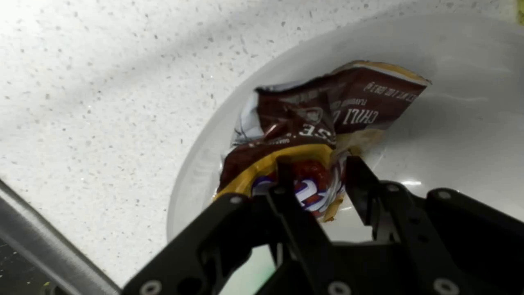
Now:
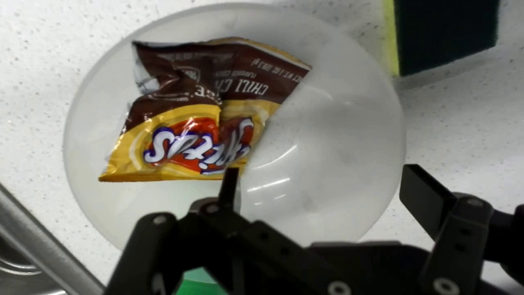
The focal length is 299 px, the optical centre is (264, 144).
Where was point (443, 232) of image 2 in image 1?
on the gripper
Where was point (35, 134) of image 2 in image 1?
[108, 190]
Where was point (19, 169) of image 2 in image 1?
[92, 228]
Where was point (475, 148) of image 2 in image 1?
out of view
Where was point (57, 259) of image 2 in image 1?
out of view
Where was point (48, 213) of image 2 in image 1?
[121, 272]
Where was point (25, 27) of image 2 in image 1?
[99, 76]
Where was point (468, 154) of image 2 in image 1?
out of view
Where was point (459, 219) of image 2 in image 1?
on the gripper
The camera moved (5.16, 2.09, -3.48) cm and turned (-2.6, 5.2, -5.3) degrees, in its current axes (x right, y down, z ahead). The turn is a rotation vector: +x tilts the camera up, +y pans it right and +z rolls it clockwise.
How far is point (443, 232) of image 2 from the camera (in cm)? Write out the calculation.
Match in image 1: it moves with the camera, so can't triangulate
Depth ≈ 8.9 cm
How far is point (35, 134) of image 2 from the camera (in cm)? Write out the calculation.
Match in image 1: (108, 190)
Lens distortion: small
Corrected for the turn = (108, 190) rotated by (2.6, -5.2, 5.3) degrees = (69, 162)
Parallax in x = 69 - 35 = 34 px
Pixels from centre = 69 - 264 = -195 px
Depth = (focal length * move right - pixels from centre * move ahead) / parallax = (299 * 5.16 - (-195) * (-3.48)) / 34 = (1542.84 - 678.6) / 34 = 864.24 / 34 = 25.4 cm
